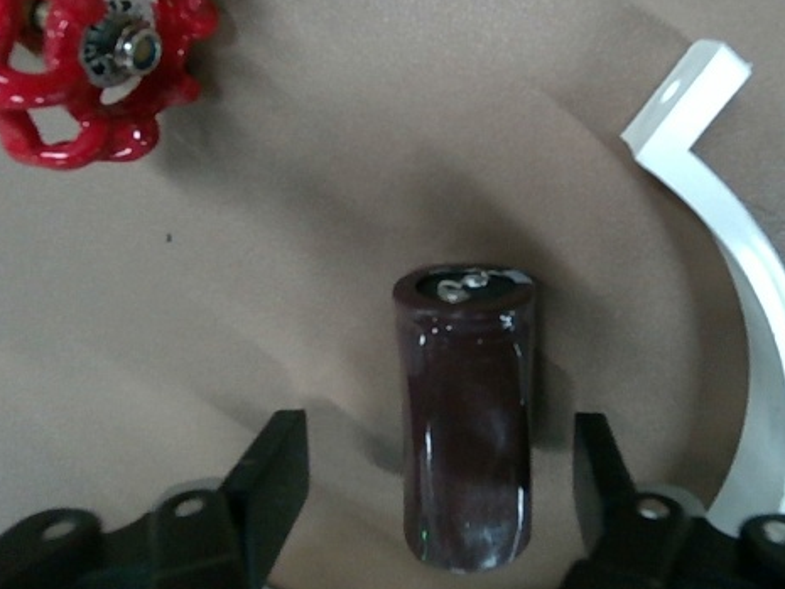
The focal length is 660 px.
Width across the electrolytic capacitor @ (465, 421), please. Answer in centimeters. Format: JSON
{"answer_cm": 2.6}
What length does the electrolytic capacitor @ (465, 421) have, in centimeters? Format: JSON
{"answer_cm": 6.4}
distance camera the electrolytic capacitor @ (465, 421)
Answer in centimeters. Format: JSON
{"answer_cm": 12.8}
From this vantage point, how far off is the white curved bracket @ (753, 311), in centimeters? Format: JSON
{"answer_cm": 13.6}
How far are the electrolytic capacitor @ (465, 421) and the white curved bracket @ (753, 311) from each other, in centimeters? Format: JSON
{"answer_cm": 6.4}
